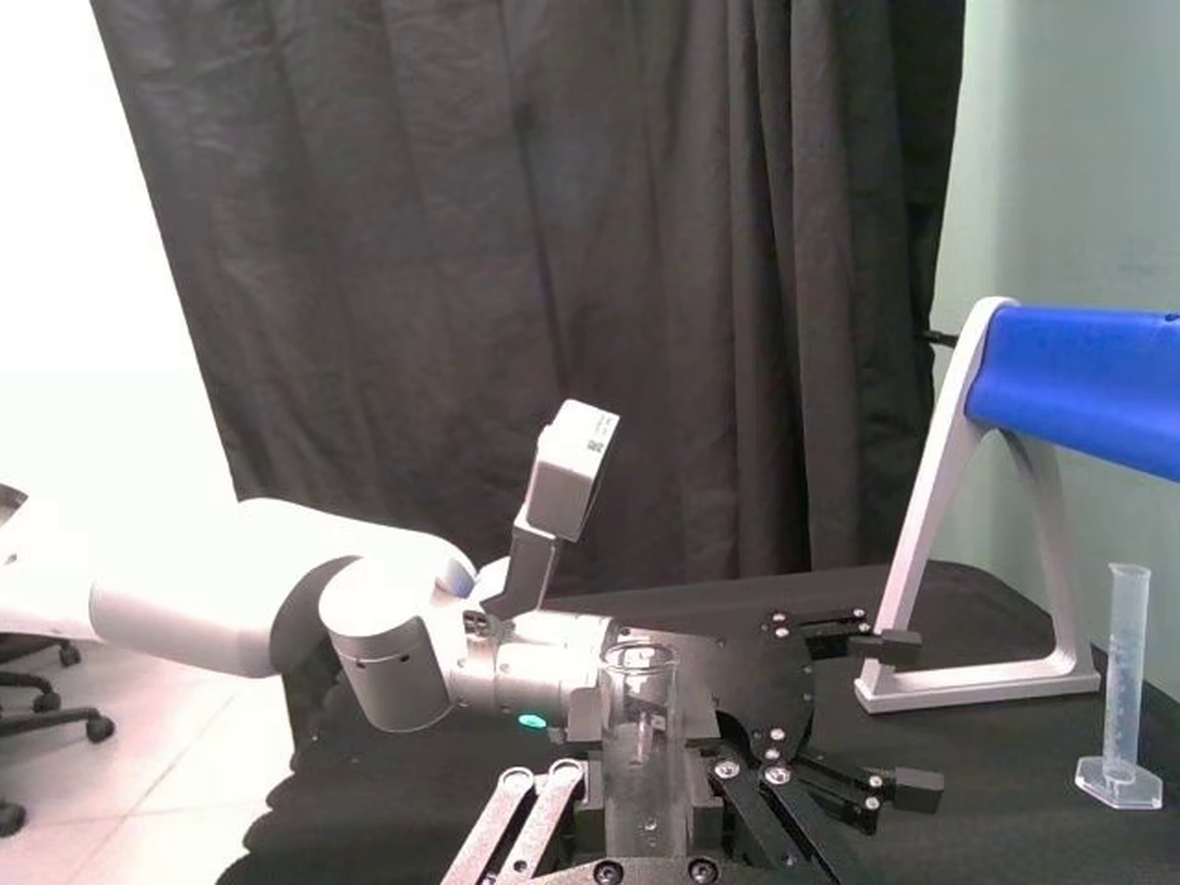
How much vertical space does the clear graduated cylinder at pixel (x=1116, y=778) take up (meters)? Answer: 0.127 m
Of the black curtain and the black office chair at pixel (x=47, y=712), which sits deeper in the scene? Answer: The black office chair
